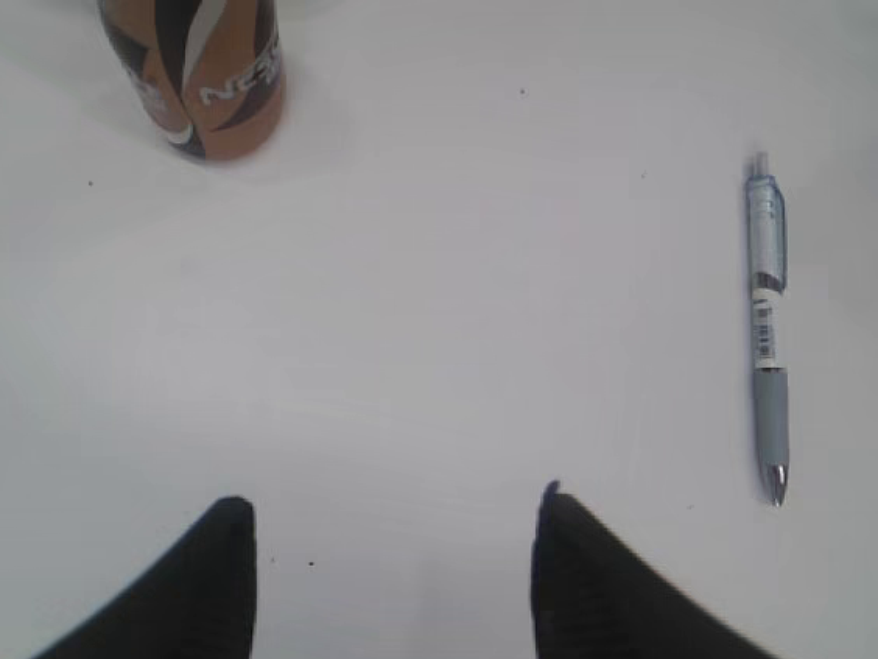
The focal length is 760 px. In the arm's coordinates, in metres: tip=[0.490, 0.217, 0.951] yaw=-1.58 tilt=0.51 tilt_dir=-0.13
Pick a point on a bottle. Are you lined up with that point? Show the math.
Bottle: at (201, 61)
Where the gripper would land: (356, 493)
Offset right in the picture ≈ -0.053 m
Offset up in the picture ≈ 0.139 m
Picture right, in the arm's axes = (cos(yaw), sin(yaw)) = (cos(-1.58), sin(-1.58)) = (-0.009, -1.000)
Picture up, in the arm's axes = (-sin(yaw), cos(yaw)) = (1.000, -0.009)
Move = offset right × picture right + offset up × picture up = -0.053 × (-0.009, -1.000) + 0.139 × (1.000, -0.009) = (0.139, 0.052) m
New position = tip + move = (0.490, 0.217) + (0.139, 0.052) = (0.629, 0.269) m
Distance to move = √(0.139² + 0.052²) = 0.148 m
Lined up (within 0.02 m)? 0.148 ≥ 0.02, so no
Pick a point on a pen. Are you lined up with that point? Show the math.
Pen: at (765, 203)
Where the gripper would land: (356, 493)
Offset right in the picture ≈ 0.174 m
Offset up in the picture ≈ 0.124 m
Picture right, in the arm's axes = (cos(yaw), sin(yaw)) = (cos(-1.58), sin(-1.58)) = (-0.009, -1.000)
Picture up, in the arm's axes = (-sin(yaw), cos(yaw)) = (1.000, -0.009)
Move = offset right × picture right + offset up × picture up = 0.174 × (-0.009, -1.000) + 0.124 × (1.000, -0.009) = (0.122, -0.175) m
New position = tip + move = (0.490, 0.217) + (0.122, -0.175) = (0.612, 0.042) m
Distance to move = √(0.122² + (-0.175)²) = 0.213 m
Lined up (within 0.02 m)? 0.213 ≥ 0.02, so no
